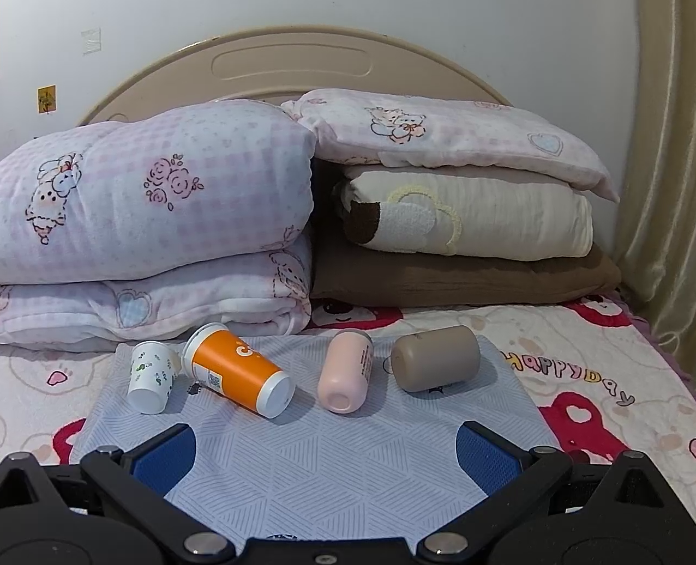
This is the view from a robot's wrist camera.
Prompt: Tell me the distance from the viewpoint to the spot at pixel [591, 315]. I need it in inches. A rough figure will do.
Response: About 29 inches.

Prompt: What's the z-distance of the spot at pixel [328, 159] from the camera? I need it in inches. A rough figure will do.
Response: About 26 inches.

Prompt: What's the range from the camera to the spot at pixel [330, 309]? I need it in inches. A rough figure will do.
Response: About 29 inches.

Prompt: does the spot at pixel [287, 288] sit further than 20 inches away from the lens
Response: Yes.

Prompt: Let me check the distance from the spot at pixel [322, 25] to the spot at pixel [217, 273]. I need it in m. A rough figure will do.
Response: About 0.73 meters.

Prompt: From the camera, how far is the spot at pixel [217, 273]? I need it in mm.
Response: About 581 millimeters.

